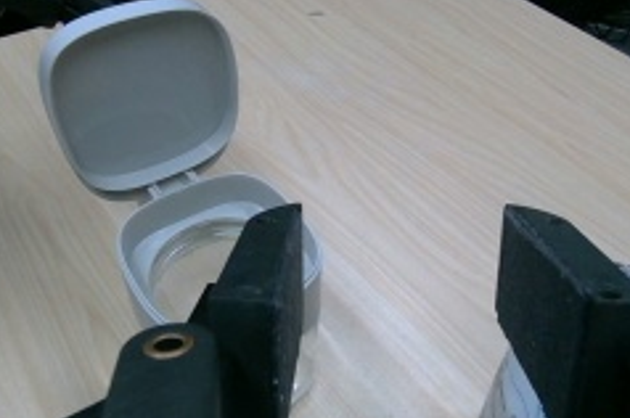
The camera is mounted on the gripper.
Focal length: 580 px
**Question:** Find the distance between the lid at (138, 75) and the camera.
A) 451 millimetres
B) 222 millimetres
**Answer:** B

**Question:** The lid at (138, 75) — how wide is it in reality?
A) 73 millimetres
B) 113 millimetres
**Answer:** A

